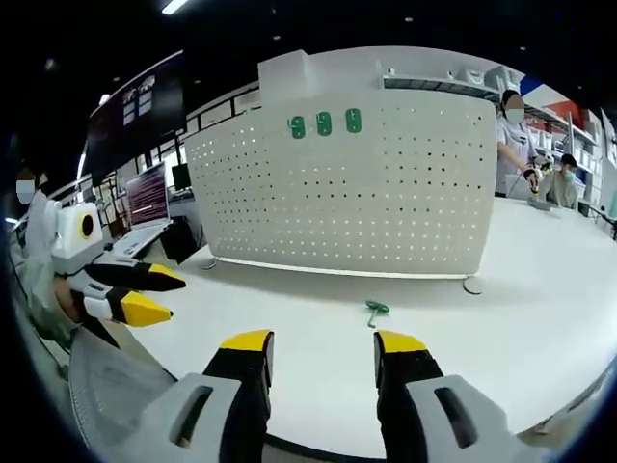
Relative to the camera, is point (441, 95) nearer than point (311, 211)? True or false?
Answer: True
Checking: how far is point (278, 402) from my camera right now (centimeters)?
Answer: Approximately 19.7 cm.
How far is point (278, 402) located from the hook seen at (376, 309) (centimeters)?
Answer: They're about 22.4 cm apart.
